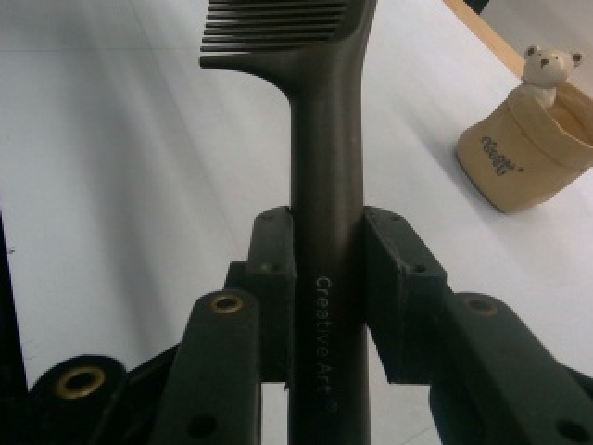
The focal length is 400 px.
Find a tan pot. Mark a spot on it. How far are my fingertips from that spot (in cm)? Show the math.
Where the fingertips would meet: pixel (322, 245), depth ≈ 11.2 cm
Tan pot: pixel (532, 147), depth ≈ 27.3 cm
Ahead = object depth - fingertip depth = 27.3 - 11.2 = 16.1 cm
Right of the fingertips ≈ 15.7 cm
Down from the fingertips ≈ -5.7 cm
Total distance = sqrt(ahead^2 + right^2 + down^2) = sqrt(16.1^2 + 15.7^2 + (-5.7)^2) = 23.2 cm
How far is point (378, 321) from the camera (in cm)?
8.2
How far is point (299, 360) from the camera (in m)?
0.085
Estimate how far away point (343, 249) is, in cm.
8.8
